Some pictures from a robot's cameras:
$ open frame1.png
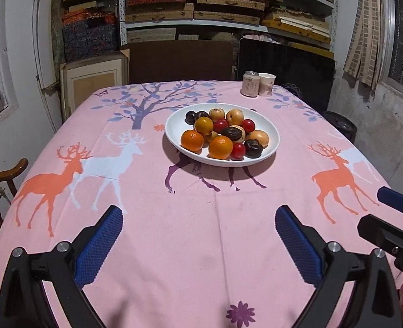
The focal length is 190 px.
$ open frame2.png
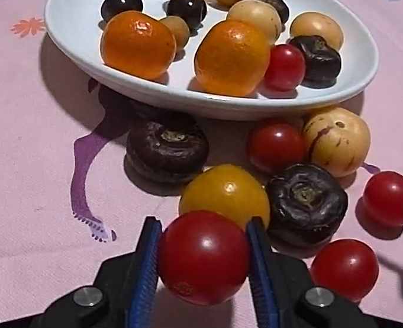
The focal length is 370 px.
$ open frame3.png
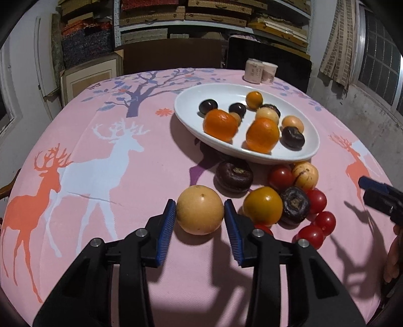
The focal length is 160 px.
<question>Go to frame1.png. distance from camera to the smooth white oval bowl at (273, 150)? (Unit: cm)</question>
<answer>about 34.7 cm</answer>
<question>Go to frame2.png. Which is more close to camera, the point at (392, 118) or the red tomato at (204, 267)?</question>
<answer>the red tomato at (204, 267)</answer>
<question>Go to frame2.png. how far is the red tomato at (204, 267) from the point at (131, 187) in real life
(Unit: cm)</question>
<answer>about 8.5 cm</answer>
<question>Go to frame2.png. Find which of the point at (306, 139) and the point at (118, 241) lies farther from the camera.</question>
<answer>the point at (306, 139)</answer>
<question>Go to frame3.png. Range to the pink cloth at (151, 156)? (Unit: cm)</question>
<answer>about 19.4 cm</answer>
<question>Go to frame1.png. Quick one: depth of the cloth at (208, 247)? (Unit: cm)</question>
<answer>about 23.3 cm</answer>
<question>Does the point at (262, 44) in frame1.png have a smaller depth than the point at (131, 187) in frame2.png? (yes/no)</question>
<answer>no</answer>
